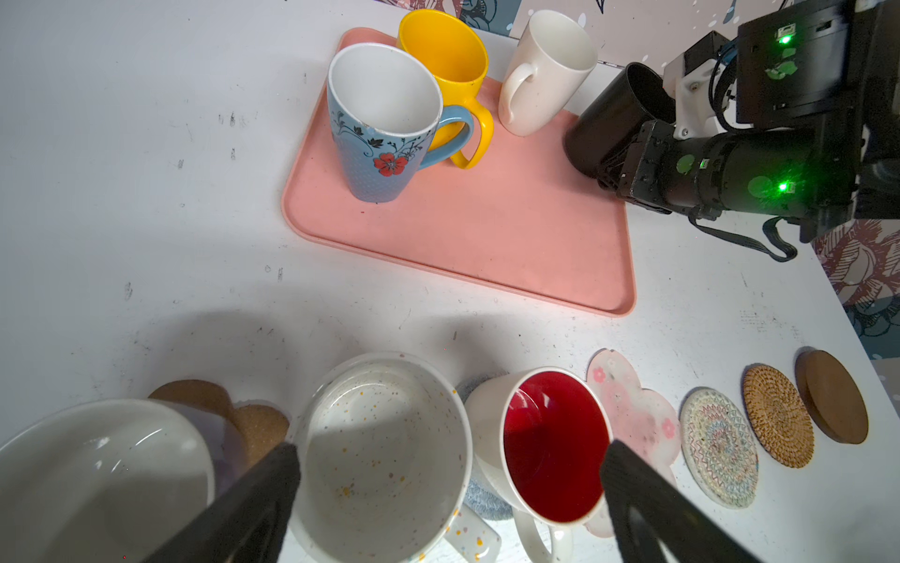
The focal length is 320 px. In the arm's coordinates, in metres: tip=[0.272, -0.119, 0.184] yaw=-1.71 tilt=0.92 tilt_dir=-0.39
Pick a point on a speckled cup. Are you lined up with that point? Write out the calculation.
Speckled cup: pixel (380, 453)
Where the gripper would land if it went straight down: (379, 438)
Error right in the image ~ 0.001 m
Error up in the image ~ -0.009 m
Image right, in the arm's axes = (cos(yaw), sin(yaw)) = (cos(-1.71), sin(-1.71)) = (-0.139, -0.990)
Image up, in the arm's axes = (-sin(yaw), cos(yaw)) = (0.990, -0.139)
Move = error right * image right + error up * image up = 0.001 * (-0.139, -0.990) + (-0.009) * (0.990, -0.139) = (-0.009, 0.000) m
Goal = tip + move = (0.272, -0.119) + (-0.009, 0.000) = (0.263, -0.119) m
Length of the move = sqrt((-0.009)**2 + 0.000**2) = 0.009 m
Lined up (within 0.02 m)? 0.009 < 0.02, so yes
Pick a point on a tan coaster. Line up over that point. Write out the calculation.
Tan coaster: pixel (249, 423)
Where the gripper would land if it went straight down: (379, 438)
Error right in the image ~ -0.088 m
Error up in the image ~ 0.010 m
Image right, in the arm's axes = (cos(yaw), sin(yaw)) = (cos(-1.71), sin(-1.71)) = (-0.139, -0.990)
Image up, in the arm's axes = (-sin(yaw), cos(yaw)) = (0.990, -0.139)
Move = error right * image right + error up * image up = -0.088 * (-0.139, -0.990) + 0.010 * (0.990, -0.139) = (0.022, 0.086) m
Goal = tip + move = (0.272, -0.119) + (0.022, 0.086) = (0.294, -0.033) m
Length of the move = sqrt(0.022**2 + 0.086**2) = 0.089 m
Lined up to begin with (within 0.02 m)? 0.089 >= 0.02, so no
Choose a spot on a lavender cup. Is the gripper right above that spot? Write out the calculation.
Lavender cup: pixel (97, 477)
Where the gripper would land if it went straight down: (379, 438)
Error right in the image ~ -0.153 m
Error up in the image ~ -0.016 m
Image right, in the arm's axes = (cos(yaw), sin(yaw)) = (cos(-1.71), sin(-1.71)) = (-0.139, -0.990)
Image up, in the arm's axes = (-sin(yaw), cos(yaw)) = (0.990, -0.139)
Move = error right * image right + error up * image up = -0.153 * (-0.139, -0.990) + (-0.016) * (0.990, -0.139) = (0.005, 0.154) m
Goal = tip + move = (0.272, -0.119) + (0.005, 0.154) = (0.277, 0.035) m
Length of the move = sqrt(0.005**2 + 0.154**2) = 0.154 m
Lined up (within 0.02 m)? 0.154 >= 0.02, so no
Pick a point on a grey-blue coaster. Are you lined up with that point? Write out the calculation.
Grey-blue coaster: pixel (479, 498)
Where the gripper would land if it went straight down: (379, 438)
Error right in the image ~ 0.083 m
Error up in the image ~ -0.041 m
Image right, in the arm's axes = (cos(yaw), sin(yaw)) = (cos(-1.71), sin(-1.71)) = (-0.139, -0.990)
Image up, in the arm's axes = (-sin(yaw), cos(yaw)) = (0.990, -0.139)
Move = error right * image right + error up * image up = 0.083 * (-0.139, -0.990) + (-0.041) * (0.990, -0.139) = (-0.052, -0.076) m
Goal = tip + move = (0.272, -0.119) + (-0.052, -0.076) = (0.220, -0.195) m
Length of the move = sqrt((-0.052)**2 + (-0.076)**2) = 0.092 m
Lined up (within 0.02 m)? 0.092 >= 0.02, so no
